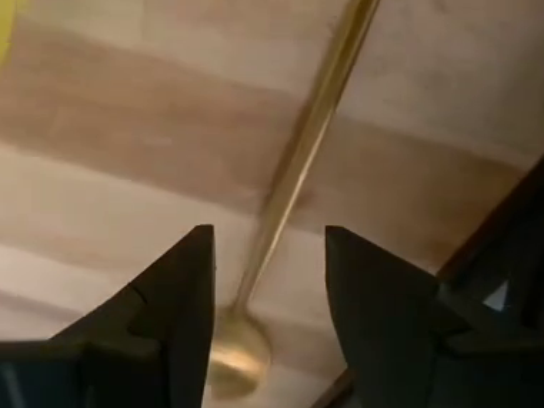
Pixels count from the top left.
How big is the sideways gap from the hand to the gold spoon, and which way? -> left 7 mm
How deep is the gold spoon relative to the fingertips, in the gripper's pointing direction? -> 53 mm
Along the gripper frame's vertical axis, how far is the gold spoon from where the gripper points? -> down 81 mm
